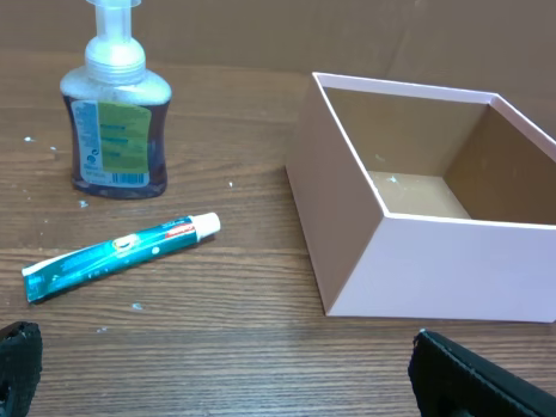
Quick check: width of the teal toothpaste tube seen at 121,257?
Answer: 22 millimeters.
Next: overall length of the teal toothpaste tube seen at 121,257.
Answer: 146 millimeters.
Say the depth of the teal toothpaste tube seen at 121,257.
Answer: 278 millimeters.
